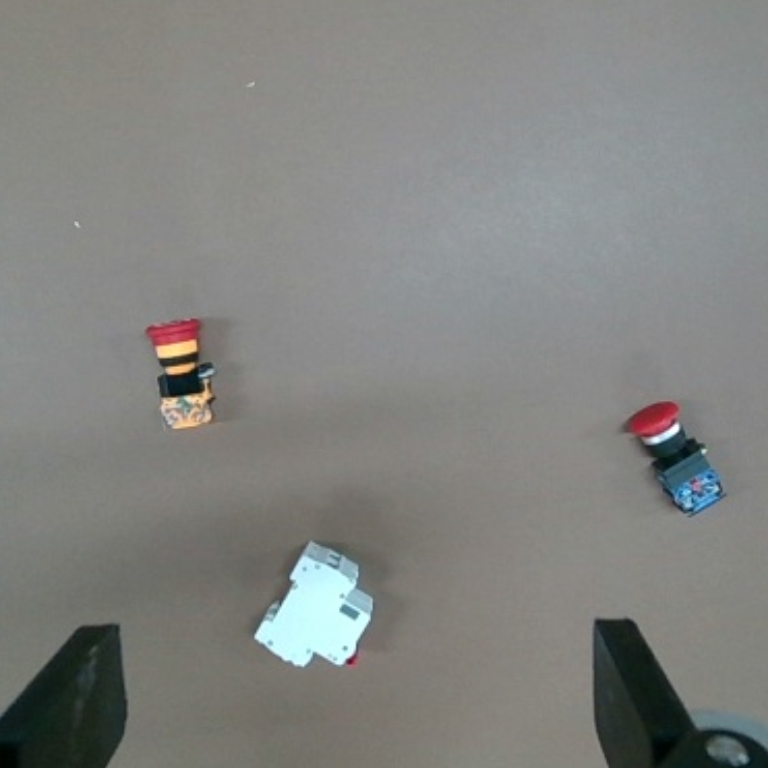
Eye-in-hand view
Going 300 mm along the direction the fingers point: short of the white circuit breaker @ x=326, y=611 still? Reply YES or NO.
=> YES.
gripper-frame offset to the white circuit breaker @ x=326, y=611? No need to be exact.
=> Left: 46 mm / down: 181 mm / forward: 399 mm.
